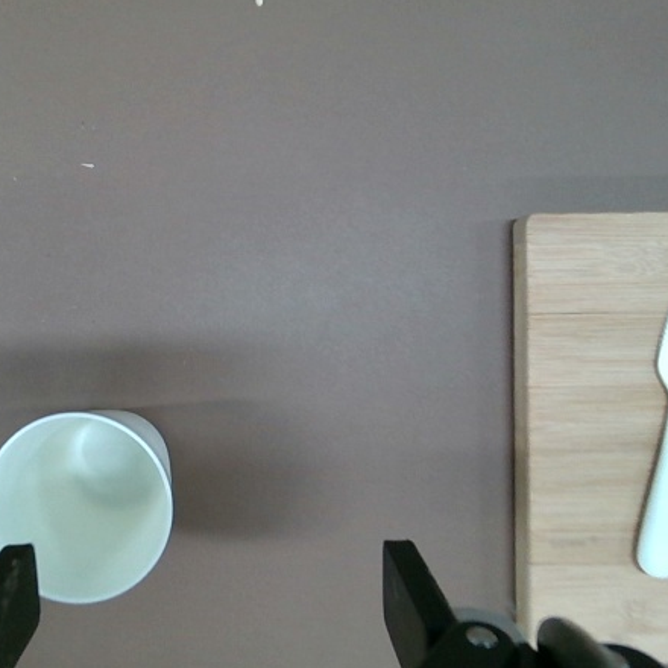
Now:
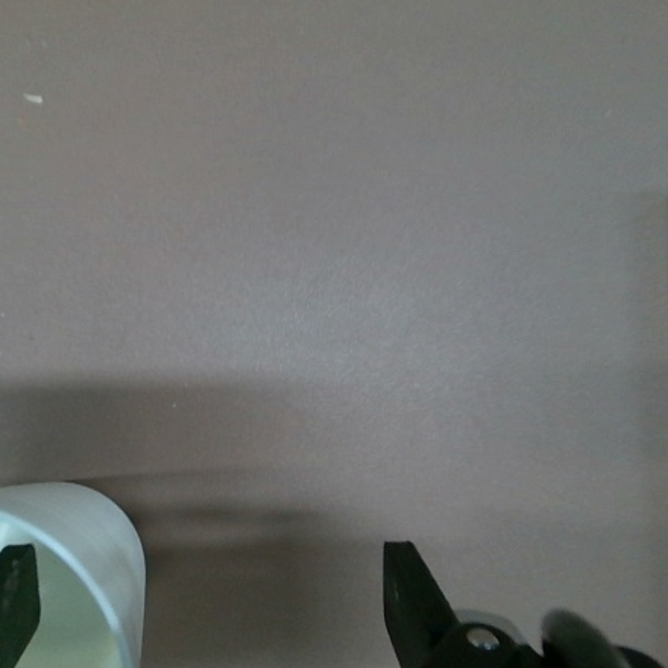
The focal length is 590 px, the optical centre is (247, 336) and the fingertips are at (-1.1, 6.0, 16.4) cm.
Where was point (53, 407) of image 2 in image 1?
[108, 364]
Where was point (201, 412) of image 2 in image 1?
[201, 366]
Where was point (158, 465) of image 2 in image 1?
[176, 399]
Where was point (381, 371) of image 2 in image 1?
[314, 339]
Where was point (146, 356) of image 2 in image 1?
[165, 331]
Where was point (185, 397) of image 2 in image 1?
[191, 357]
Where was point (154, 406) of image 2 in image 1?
[171, 362]
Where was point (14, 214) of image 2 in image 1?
[78, 242]
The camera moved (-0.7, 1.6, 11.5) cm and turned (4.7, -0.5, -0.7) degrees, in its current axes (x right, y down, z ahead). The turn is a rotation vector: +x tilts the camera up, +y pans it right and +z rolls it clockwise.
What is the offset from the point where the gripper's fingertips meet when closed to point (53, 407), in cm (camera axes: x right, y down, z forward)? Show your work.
Same point in image 1: (108, 364)
Lens distortion: small
Corrected for the turn = (108, 364) rotated by (-4.7, 0.5, 0.7) degrees = (112, 411)
Shift in x = 112 - 53 = 59 px
Pixels from centre = 112 - 247 = -135 px
Depth = (focal length * move right - pixels from centre * move ahead) / shift = (590 * (-0.7) - (-135) * 11.5) / 59 = (-413 - (-1552.5)) / 59 = 1139.5 / 59 = 19.3 cm
Right of the camera = (x - centre x) * depth / focal length = (53 - 247) * 19.3 / 590 = -6.3 cm
Down from the camera = (y - centre y) * depth / focal length = (407 - 336) * 19.3 / 590 = 2.3 cm
From the fingertips = (right, down, depth) - fingertips = (-6.3, 2.3, 19.3) - (-1.1, 6.0, 16.4) = (-5.2, -3.7, 2.9) cm
If I closed now, would that point be between the fingertips? no
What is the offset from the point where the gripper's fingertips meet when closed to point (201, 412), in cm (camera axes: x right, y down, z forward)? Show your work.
Same point in image 1: (201, 366)
Lens distortion: small
Corrected for the turn = (201, 366) rotated by (-4.7, 0.5, 0.7) degrees = (205, 414)
Shift in x = 205 - 201 = 4 px, too small to triangulate
Estimated depth ≈ 19.5 cm
Right of the camera = (x - centre x) * depth / focal length = (201 - 247) * 19.5 / 590 = -1.5 cm
Down from the camera = (y - centre y) * depth / focal length = (412 - 336) * 19.5 / 590 = 2.5 cm
From the fingertips = (right, down, depth) - fingertips = (-1.5, 2.5, 19.5) - (-1.1, 6.0, 16.4) = (-0.4, -3.5, 3.1) cm
If I closed now, would that point be between the fingertips? no
